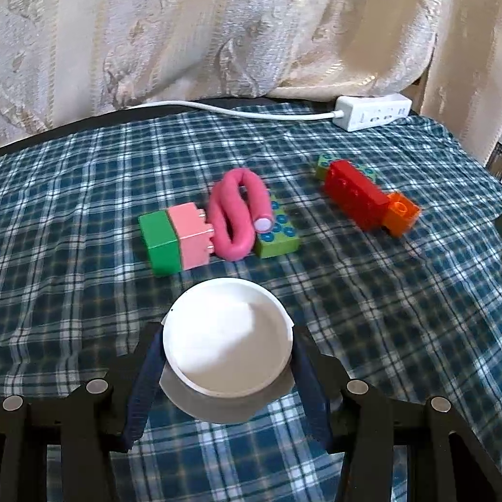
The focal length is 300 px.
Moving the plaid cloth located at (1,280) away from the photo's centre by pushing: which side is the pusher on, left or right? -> Right
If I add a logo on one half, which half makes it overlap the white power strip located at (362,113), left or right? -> Right
